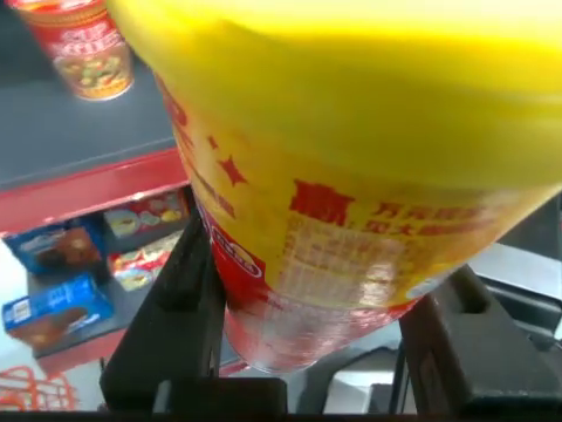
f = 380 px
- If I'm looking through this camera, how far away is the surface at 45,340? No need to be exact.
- Close to 593 mm.
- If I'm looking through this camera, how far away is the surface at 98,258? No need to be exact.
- Close to 657 mm.
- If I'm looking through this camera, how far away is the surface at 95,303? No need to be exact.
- Close to 593 mm.
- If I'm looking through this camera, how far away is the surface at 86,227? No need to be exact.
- Close to 628 mm.
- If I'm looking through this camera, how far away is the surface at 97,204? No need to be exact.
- Close to 351 mm.
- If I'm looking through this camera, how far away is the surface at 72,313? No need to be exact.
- Close to 580 mm.
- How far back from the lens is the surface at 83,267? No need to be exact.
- Looks like 654 mm.
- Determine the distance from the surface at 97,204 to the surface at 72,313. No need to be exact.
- Best guess: 321 mm.
